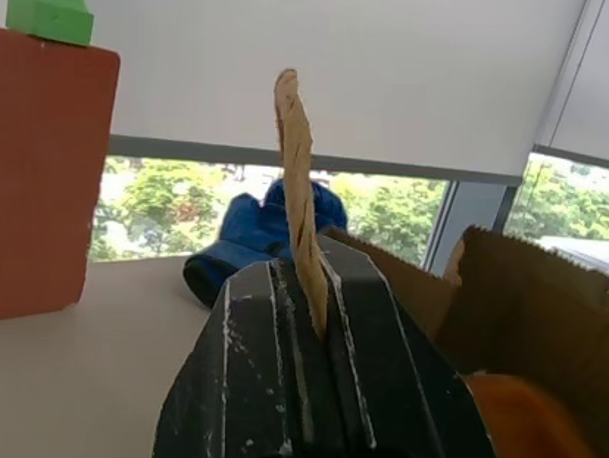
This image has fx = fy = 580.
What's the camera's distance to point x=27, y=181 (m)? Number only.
0.43
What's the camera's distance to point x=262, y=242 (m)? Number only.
0.66
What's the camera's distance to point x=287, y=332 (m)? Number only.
0.07
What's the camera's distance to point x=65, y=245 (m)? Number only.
0.47
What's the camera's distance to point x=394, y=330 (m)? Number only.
0.07
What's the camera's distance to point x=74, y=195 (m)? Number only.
0.46
